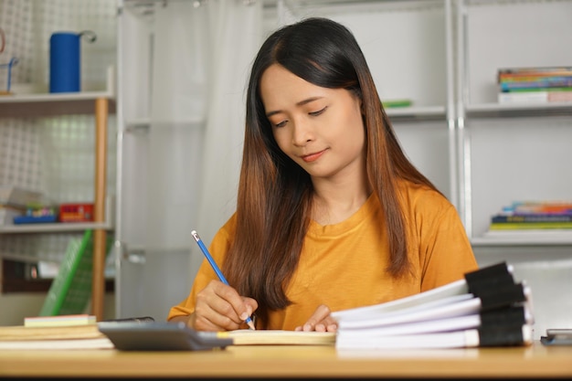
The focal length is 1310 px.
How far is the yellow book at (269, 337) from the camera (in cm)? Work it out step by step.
Edge pixels: (217, 335), (335, 335)
Actual size ≈ 15.5 cm
Size in the image = 335 − 217 = 118 px
Depth = focal length × actual size ÷ size in the image = 1310 × 15.5 ÷ 118 = 172.1 cm
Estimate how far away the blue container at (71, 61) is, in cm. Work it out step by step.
Edge pixels: (73, 32), (73, 92)
Actual size ≈ 16.9 cm
Size in the image = 92 − 32 = 60 px
Depth = focal length × actual size ÷ size in the image = 1310 × 16.9 ÷ 60 = 369.0 cm
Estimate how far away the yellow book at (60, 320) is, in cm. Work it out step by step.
Edge pixels: (24, 323), (96, 319)
Actual size ≈ 10.1 cm
Size in the image = √((96 − 24)² + (323 − 319)²) = 72 px
Depth = focal length × actual size ÷ size in the image = 1310 × 10.1 ÷ 72 = 183.8 cm
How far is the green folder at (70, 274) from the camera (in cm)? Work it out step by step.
Edge pixels: (91, 229), (57, 315)
Actual size ≈ 25.0 cm
Size in the image = √((91 − 57)² + (315 − 229)²) = 92 px
Depth = focal length × actual size ÷ size in the image = 1310 × 25.0 ÷ 92 = 356.0 cm
